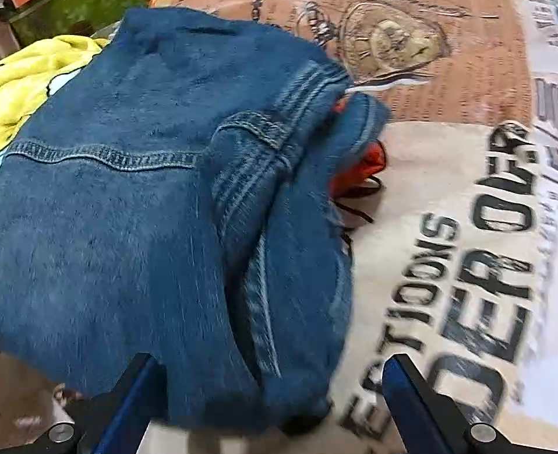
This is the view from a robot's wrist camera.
For point (99, 70) versus point (437, 39), closer to the camera is point (99, 70).
The range from the camera to point (4, 85) is 34.9 centimetres.
Point (16, 102) has a depth from the camera of 33.6 centimetres.
As far as I can tell, point (407, 1) is 32.5 centimetres from the camera.
Along the camera's viewing axis, point (419, 28) is 32.0 centimetres out.
Looking through the camera, point (293, 5) is about 35.5 centimetres away.
